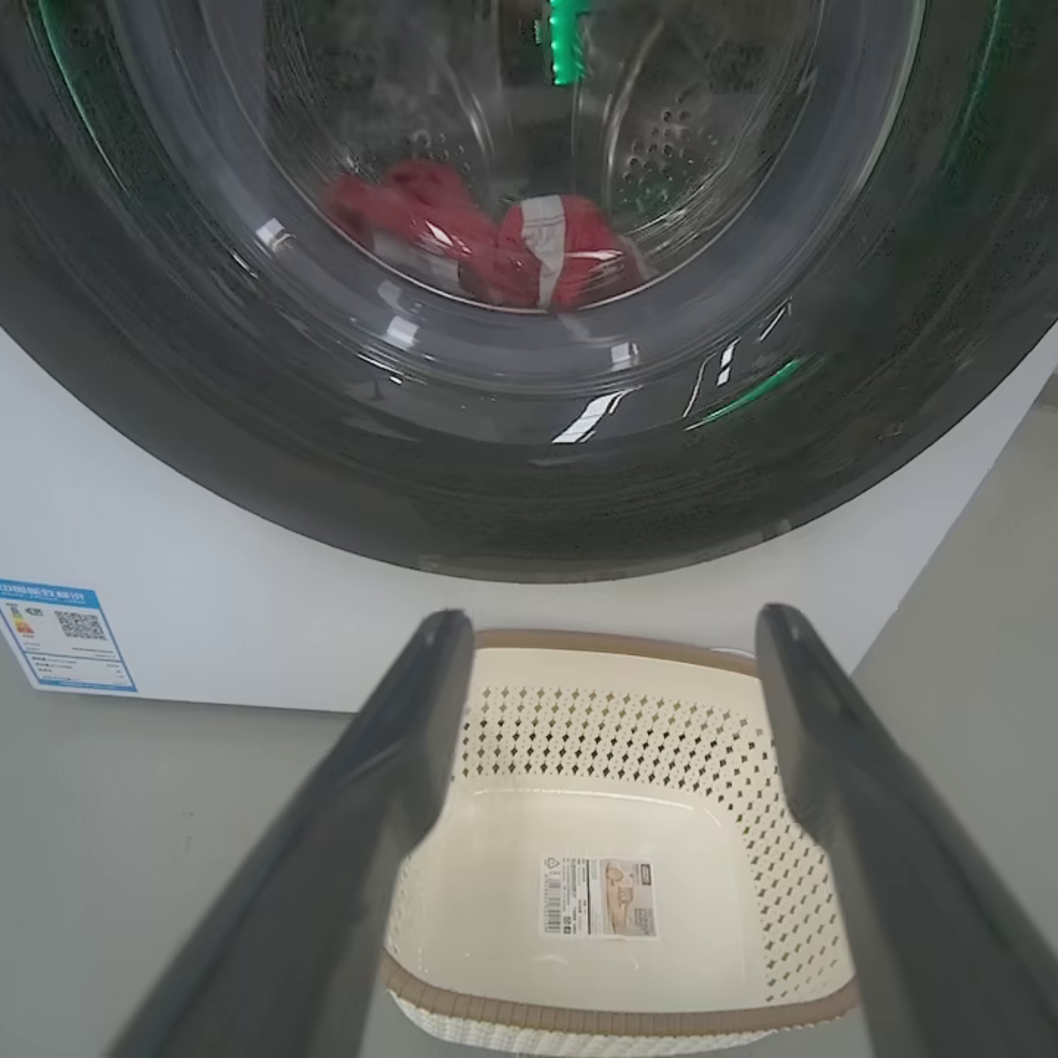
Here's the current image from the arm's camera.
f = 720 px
[request] Where in 3D space is the paper label, relative to the camera? Use the camera axes x right, y down, z forward and give the answer in cm.
[reply] (-1.2, 23.2, 52.3)
